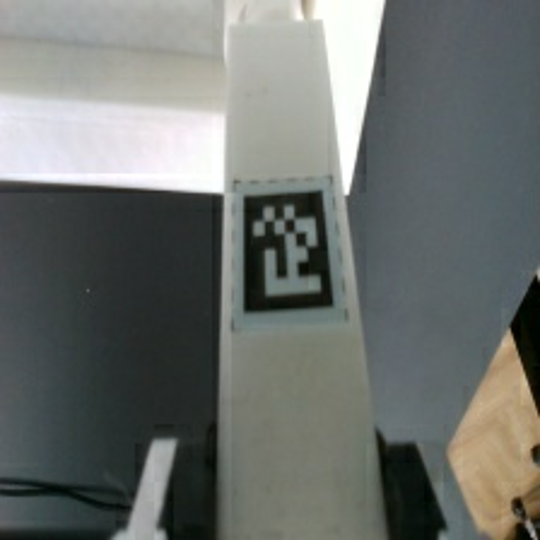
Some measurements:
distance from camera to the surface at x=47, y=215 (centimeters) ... 22.6
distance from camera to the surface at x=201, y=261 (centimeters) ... 24.8
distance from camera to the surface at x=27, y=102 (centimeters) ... 16.1
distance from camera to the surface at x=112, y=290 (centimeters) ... 25.6
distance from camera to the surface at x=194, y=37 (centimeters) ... 18.0
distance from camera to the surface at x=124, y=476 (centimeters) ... 36.5
